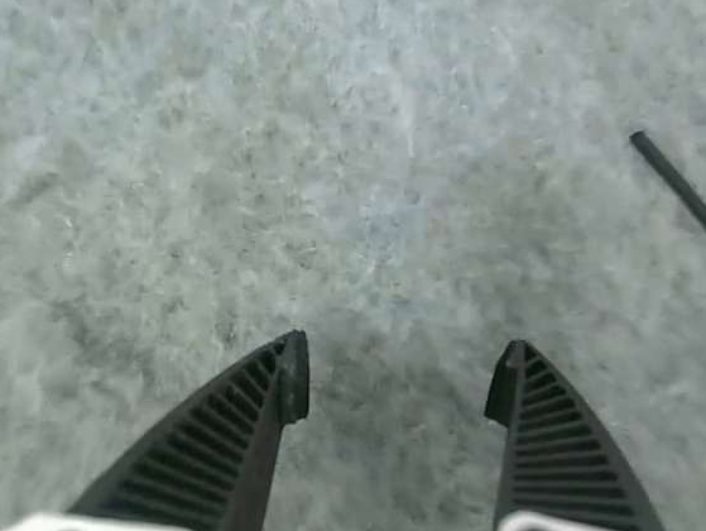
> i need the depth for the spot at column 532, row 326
7.1 in
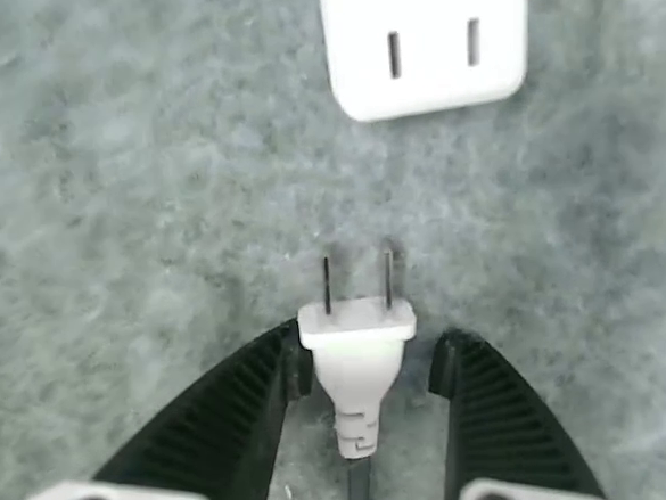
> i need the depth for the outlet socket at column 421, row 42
3.1 in
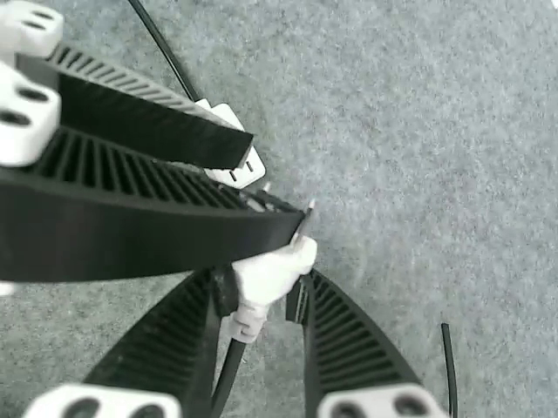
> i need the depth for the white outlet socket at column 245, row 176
9.4 in
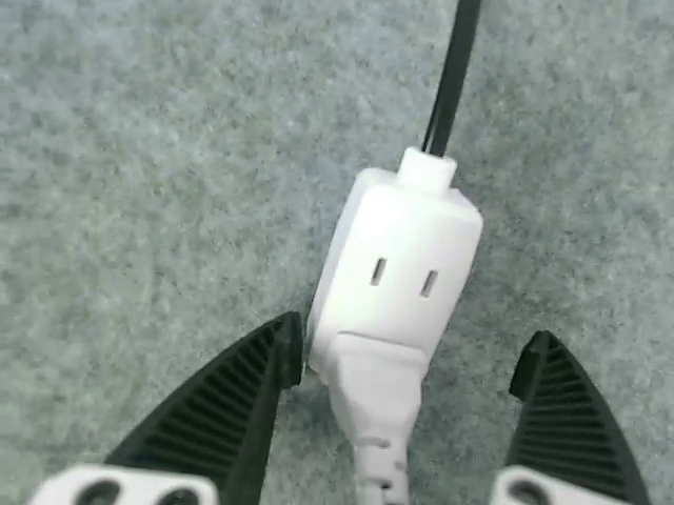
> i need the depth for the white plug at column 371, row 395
4.1 in
